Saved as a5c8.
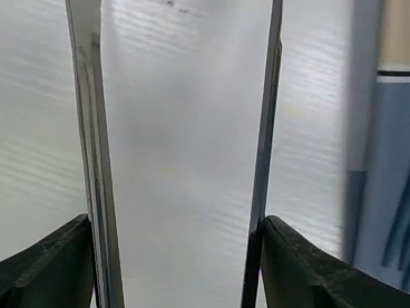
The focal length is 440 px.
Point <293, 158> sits 226 mm from the camera.
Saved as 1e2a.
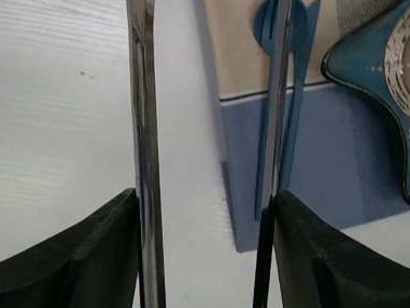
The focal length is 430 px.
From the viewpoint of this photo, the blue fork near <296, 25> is 310 mm away.
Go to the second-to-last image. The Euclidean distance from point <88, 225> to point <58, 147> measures 85 mm.
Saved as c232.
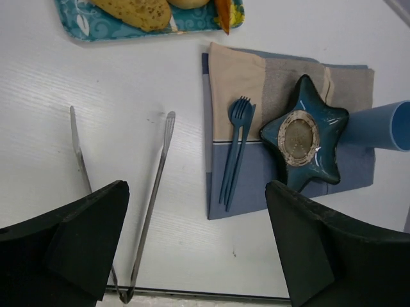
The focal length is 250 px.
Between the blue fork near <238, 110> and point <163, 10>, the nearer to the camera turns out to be point <163, 10>.
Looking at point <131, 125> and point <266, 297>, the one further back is point <266, 297>.
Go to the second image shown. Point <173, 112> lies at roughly 324 mm from the camera.
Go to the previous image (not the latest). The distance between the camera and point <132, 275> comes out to 140 mm.
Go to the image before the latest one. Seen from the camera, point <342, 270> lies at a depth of 77 mm.
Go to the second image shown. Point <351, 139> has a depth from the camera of 338 mm.
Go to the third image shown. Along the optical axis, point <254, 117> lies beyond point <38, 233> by 356 mm.
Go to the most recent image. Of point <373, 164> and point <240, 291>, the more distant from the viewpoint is point <373, 164>.
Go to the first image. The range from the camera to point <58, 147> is 215 mm.
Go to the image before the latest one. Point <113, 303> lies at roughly 116 mm from the camera.
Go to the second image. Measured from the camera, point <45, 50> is 305 mm away.
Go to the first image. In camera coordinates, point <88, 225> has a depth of 143 mm.
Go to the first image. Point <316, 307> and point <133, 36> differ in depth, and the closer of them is point <316, 307>.
